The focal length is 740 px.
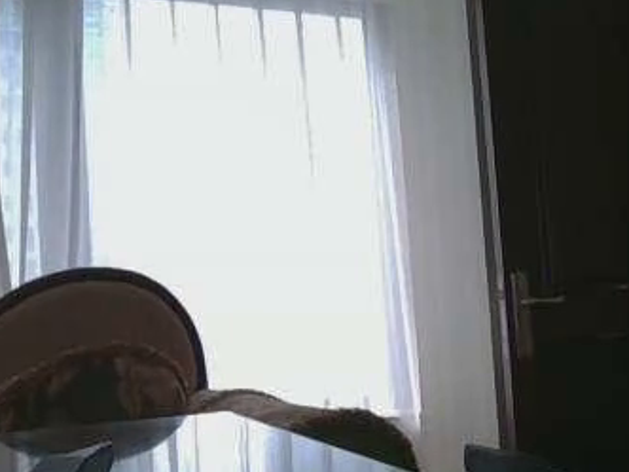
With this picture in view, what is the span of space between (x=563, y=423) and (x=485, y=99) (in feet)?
2.969

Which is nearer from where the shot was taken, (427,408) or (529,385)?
(529,385)

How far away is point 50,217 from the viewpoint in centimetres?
252.3

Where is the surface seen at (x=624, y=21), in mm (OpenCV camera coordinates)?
(875, -604, 2211)

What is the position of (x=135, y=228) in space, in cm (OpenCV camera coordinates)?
(-64.7, -2.6, 264.1)

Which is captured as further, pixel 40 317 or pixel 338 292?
pixel 338 292

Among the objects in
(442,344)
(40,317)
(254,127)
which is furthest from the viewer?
(254,127)

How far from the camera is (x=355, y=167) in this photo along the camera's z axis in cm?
305.5

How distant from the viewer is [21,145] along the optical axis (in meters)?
2.509

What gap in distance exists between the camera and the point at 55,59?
8.563 feet

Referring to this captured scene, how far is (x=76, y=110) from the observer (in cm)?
261.0

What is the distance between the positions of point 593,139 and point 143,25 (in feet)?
5.331

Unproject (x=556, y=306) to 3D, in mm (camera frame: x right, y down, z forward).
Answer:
(653, 193, 2054)

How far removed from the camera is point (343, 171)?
3.031 m

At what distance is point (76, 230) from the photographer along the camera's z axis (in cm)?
255.1

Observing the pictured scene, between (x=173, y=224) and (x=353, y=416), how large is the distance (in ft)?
5.156

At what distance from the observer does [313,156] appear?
2980mm

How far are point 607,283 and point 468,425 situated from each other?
567 mm

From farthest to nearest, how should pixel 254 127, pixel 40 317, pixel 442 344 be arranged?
1. pixel 254 127
2. pixel 442 344
3. pixel 40 317

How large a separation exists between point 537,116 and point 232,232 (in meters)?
1.189

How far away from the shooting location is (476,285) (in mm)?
2177

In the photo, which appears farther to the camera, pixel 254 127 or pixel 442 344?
pixel 254 127

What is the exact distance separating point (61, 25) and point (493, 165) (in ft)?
5.261
